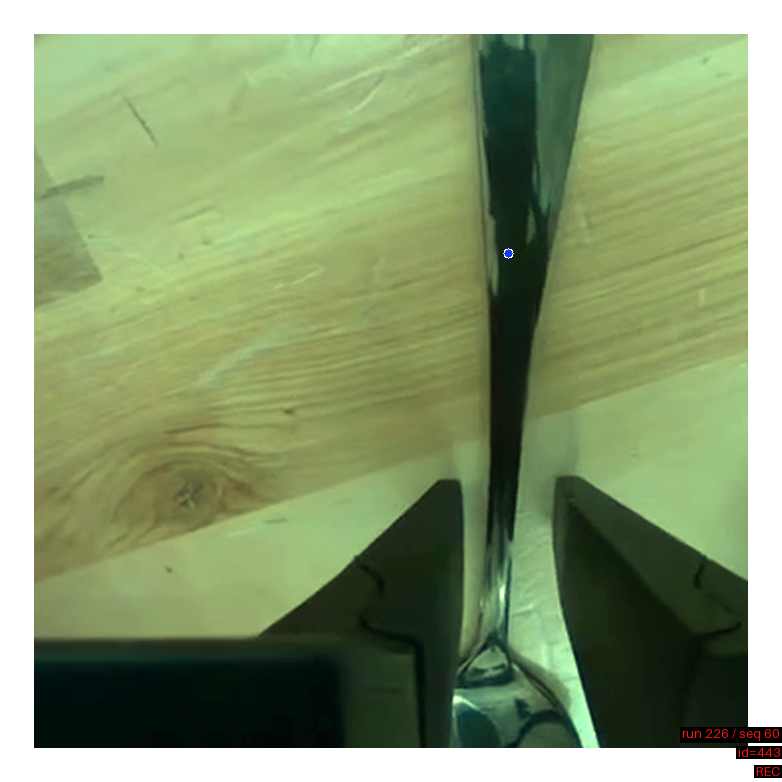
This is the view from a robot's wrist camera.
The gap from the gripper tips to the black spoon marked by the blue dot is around 4.3 cm.
